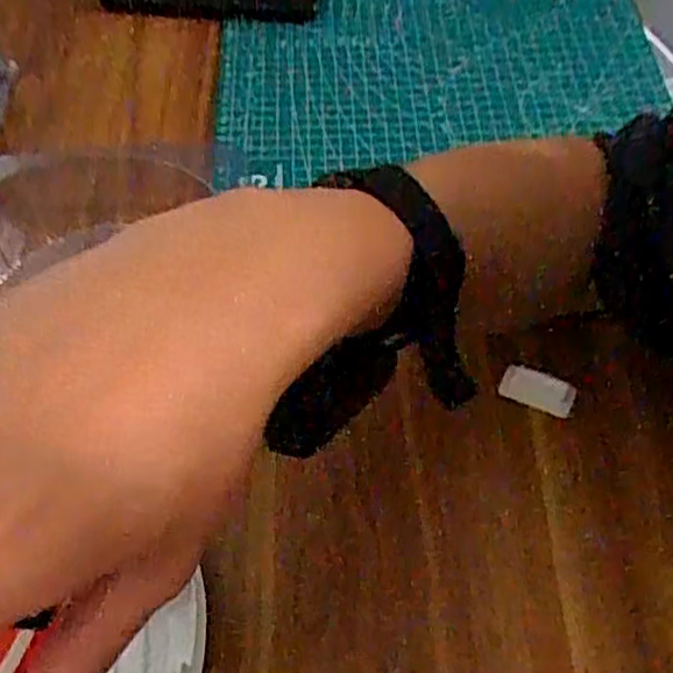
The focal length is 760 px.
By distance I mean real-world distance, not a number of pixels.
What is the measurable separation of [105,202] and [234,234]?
271 millimetres

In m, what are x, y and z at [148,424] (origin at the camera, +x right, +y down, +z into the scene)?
(-0.045, 0.021, 0.177)

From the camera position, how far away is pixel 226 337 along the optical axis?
0.194 meters

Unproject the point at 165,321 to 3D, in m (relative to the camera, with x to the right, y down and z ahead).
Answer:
(-0.044, -0.003, 0.194)

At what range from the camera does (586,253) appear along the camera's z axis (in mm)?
362

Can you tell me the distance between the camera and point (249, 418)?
0.195 metres

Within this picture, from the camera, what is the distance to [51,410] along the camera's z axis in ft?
0.553

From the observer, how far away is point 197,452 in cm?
18.5

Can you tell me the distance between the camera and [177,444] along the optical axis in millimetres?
181

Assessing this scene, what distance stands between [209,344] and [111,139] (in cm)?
59.0

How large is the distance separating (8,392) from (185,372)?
4.1cm

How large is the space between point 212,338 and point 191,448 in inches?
1.13

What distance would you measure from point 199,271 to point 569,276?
221 millimetres

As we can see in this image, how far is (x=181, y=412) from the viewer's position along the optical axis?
18.1 cm

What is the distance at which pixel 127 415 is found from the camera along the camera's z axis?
0.175m

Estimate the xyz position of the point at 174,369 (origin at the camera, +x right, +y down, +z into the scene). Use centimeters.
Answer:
(-4.0, 0.8, 18.5)

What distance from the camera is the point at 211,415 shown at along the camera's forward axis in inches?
7.33

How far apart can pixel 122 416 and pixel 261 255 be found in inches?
2.51
